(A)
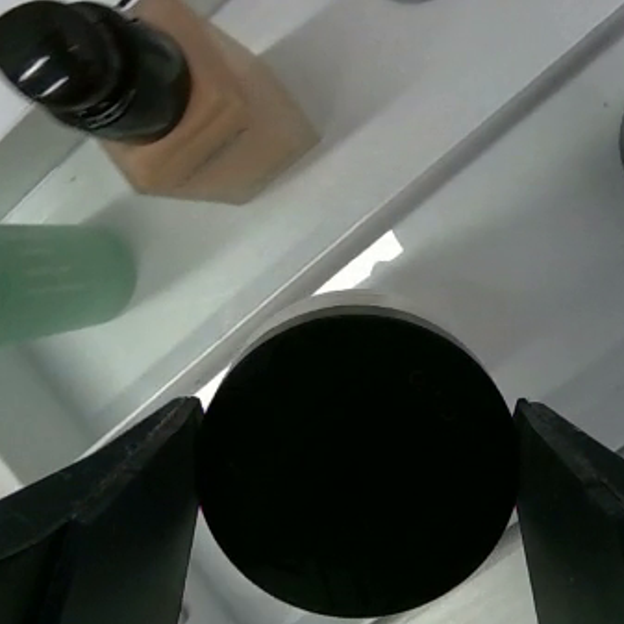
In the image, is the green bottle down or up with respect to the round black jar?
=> Up.
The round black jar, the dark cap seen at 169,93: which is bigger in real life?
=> The round black jar.
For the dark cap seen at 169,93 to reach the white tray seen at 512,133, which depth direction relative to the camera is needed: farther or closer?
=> Farther.
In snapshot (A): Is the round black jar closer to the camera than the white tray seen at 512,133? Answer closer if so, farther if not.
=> Closer.
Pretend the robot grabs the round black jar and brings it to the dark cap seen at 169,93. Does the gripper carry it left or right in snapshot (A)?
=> Left.
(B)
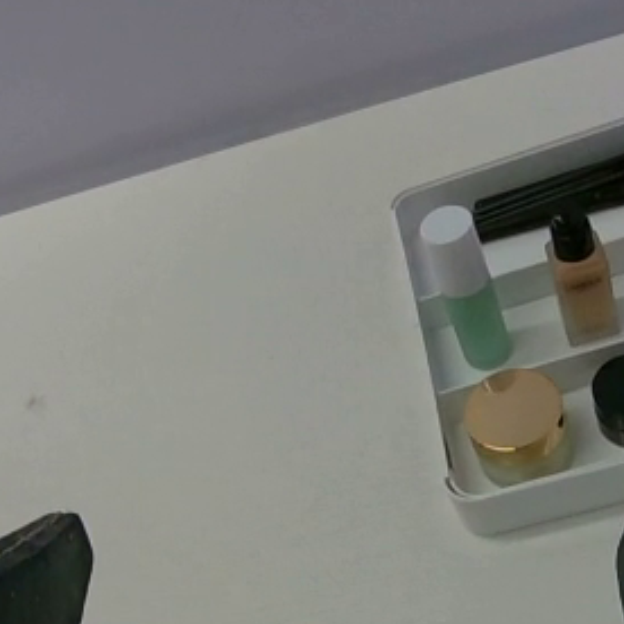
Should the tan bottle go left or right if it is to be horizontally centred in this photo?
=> Left.
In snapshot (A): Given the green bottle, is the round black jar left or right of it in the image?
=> Right.
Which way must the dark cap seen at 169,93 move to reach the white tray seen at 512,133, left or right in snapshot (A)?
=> Right.
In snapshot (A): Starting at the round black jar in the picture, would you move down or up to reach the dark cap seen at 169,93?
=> Up.
